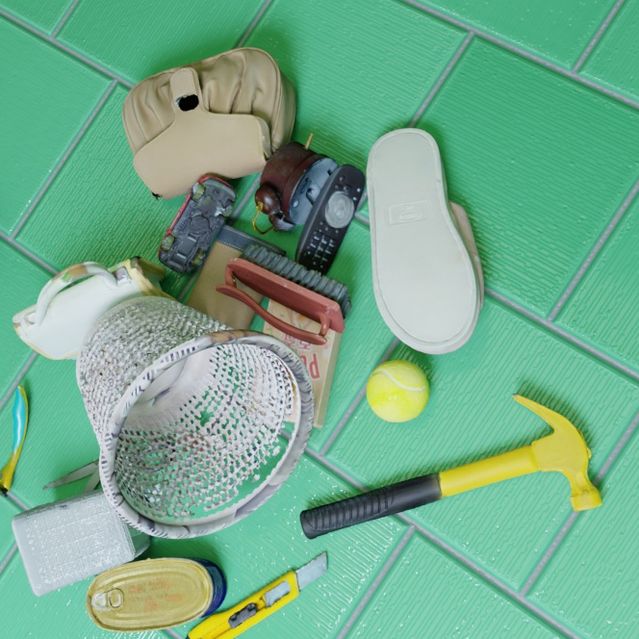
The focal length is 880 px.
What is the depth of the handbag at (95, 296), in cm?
97.8
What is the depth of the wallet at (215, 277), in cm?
101.4
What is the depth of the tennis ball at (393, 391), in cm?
91.7
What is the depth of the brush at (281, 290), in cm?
94.5
